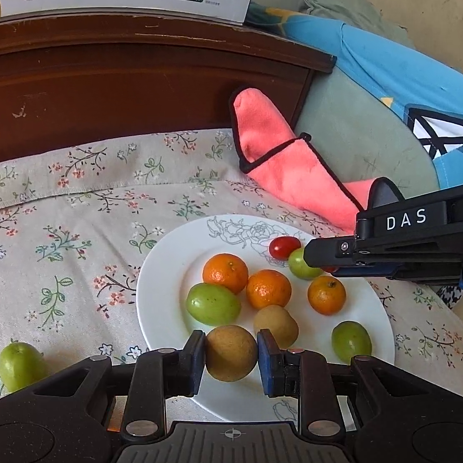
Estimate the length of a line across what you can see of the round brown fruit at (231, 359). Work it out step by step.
True size: about 2.6 cm
Endpoints: (231, 325), (231, 382)
Apparent size = 382 - 325 = 57 px
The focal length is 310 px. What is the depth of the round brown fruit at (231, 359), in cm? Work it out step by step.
Distance from the camera = focal length * true size / apparent size = 310 * 2.6 / 57 = 14.1 cm
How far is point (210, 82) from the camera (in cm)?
33.2
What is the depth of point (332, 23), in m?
0.361
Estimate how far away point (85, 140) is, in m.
0.300
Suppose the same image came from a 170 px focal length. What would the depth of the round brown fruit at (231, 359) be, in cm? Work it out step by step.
Distance from the camera = focal length * true size / apparent size = 170 * 2.6 / 57 = 7.8 cm
